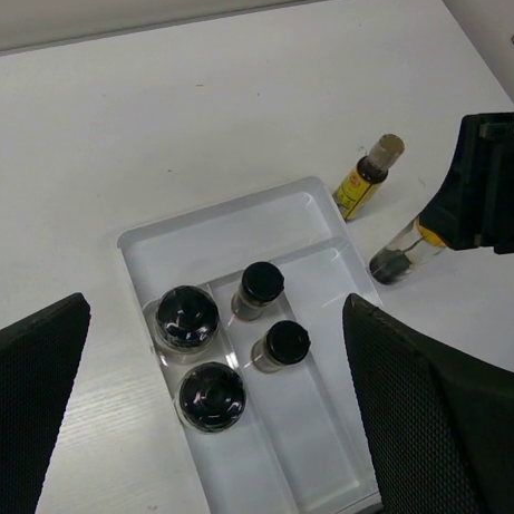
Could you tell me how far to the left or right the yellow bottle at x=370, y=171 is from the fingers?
right: 15.7 cm
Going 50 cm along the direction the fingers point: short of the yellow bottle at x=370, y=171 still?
no
